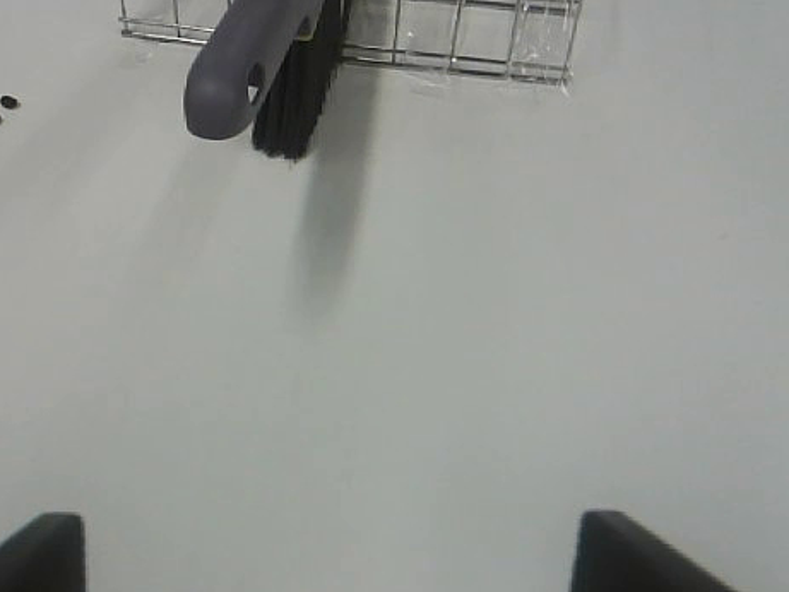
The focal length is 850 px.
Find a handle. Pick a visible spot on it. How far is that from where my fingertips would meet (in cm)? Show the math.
Where the fingertips would meet: at (328, 572), depth ≈ 12.0 cm
Handle: at (276, 7), depth ≈ 37.9 cm
Ahead = object depth - fingertip depth = 37.9 - 12.0 = 25.9 cm
Right of the fingertips ≈ -2.3 cm
Down from the fingertips ≈ -18.2 cm
Straight-line distance = sqrt(ahead^2 + right^2 + down^2) = sqrt(25.9^2 + (-2.3)^2 + (-18.2)^2) = 31.7 cm
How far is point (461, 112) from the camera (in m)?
0.54
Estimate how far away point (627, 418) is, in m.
0.41
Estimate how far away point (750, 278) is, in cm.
45.8
